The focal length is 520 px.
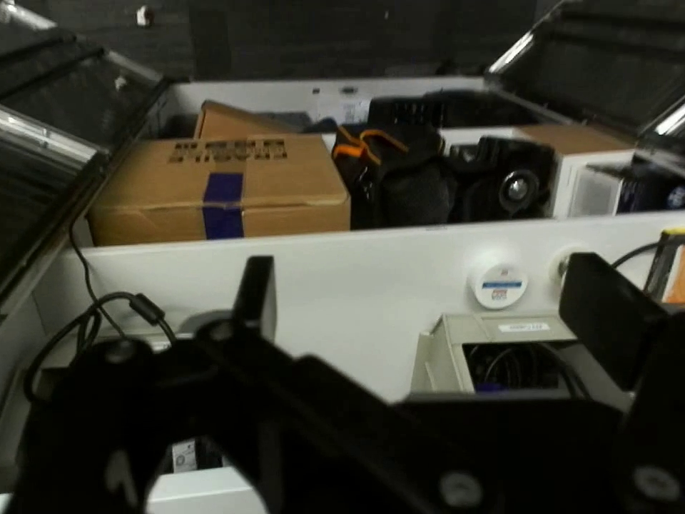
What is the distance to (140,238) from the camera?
640mm

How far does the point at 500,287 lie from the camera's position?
662 mm

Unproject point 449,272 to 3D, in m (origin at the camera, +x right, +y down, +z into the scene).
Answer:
(0.133, 0.019, 0.653)

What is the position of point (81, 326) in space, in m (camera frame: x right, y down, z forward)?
(-0.291, 0.078, 0.583)

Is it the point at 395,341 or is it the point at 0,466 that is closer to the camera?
the point at 0,466

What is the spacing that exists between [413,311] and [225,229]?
0.260 metres

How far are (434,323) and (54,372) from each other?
455mm

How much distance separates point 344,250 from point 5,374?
1.255ft

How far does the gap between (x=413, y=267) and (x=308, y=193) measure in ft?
0.526

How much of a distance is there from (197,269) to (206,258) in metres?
0.018

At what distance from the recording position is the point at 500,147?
0.790 meters

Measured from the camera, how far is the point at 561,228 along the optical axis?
644mm

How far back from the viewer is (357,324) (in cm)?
67.7

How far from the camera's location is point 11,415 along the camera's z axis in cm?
53.3

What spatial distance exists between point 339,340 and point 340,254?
0.129 meters

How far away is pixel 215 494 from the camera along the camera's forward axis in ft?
1.138

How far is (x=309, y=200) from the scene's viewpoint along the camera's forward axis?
645mm

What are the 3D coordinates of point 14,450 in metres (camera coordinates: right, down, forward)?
(-0.324, 0.191, 0.515)

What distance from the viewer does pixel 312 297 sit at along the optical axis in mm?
652
